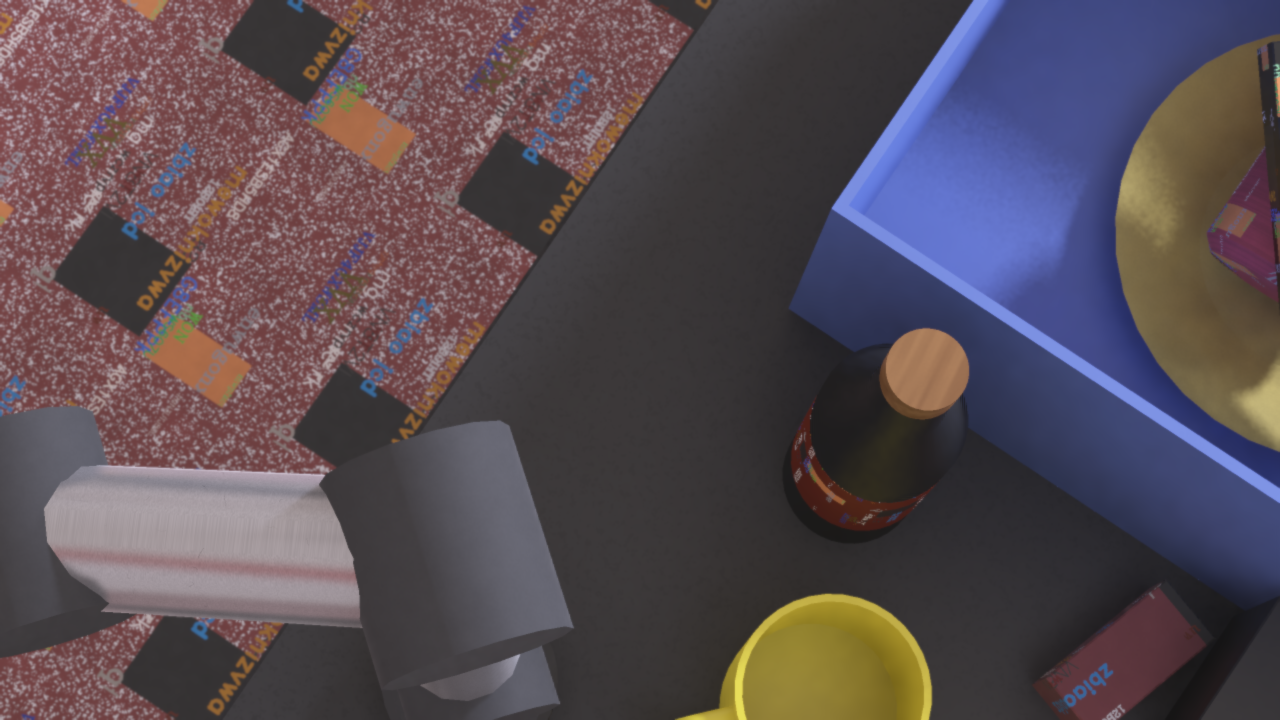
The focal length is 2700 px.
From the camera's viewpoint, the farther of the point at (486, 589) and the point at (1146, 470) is the point at (1146, 470).
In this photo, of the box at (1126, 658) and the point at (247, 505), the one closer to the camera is the point at (247, 505).
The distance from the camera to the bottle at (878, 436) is 40.1 inches.
